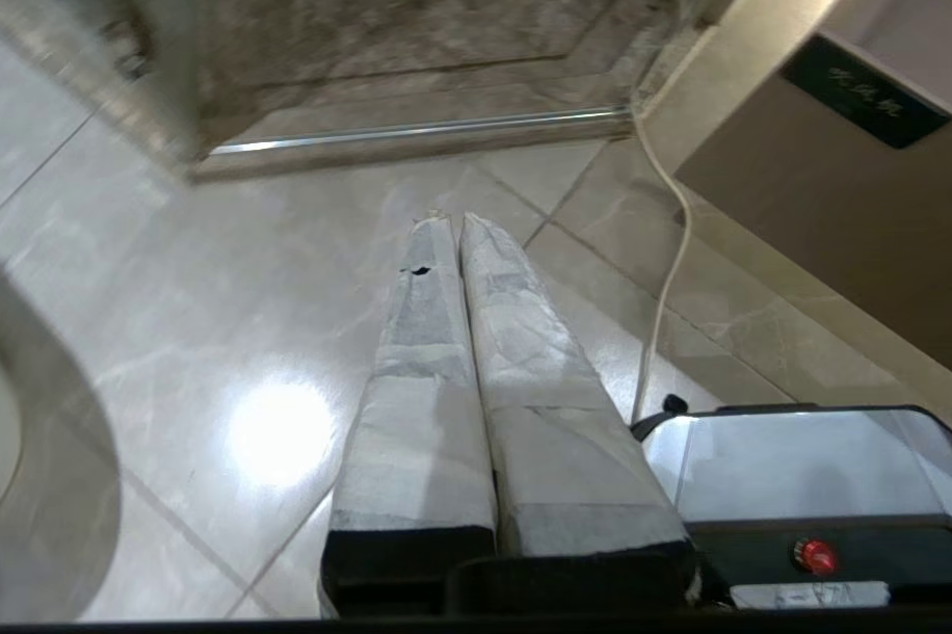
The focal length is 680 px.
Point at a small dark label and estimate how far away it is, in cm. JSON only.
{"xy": [863, 104], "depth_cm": 45.8}
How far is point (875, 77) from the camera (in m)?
0.44
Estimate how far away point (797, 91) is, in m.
0.49
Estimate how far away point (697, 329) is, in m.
0.86
